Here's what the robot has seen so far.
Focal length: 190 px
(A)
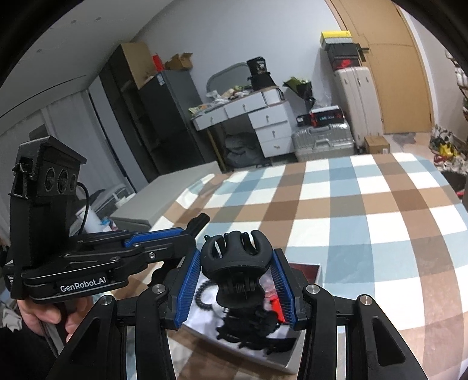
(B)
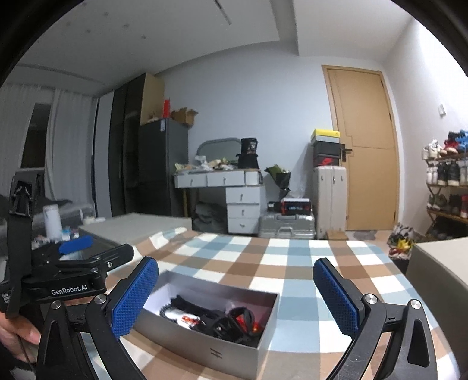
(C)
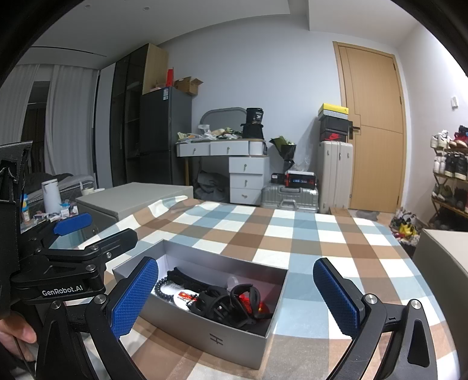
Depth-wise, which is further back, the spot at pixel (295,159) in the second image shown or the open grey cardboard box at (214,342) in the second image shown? The spot at pixel (295,159) in the second image shown.
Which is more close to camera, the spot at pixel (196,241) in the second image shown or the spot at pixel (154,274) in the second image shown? The spot at pixel (154,274) in the second image shown.
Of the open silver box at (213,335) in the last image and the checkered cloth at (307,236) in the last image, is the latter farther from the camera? Yes.
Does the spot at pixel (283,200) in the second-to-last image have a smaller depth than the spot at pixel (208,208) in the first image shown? No.
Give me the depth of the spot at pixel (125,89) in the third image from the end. About 2009 millimetres.
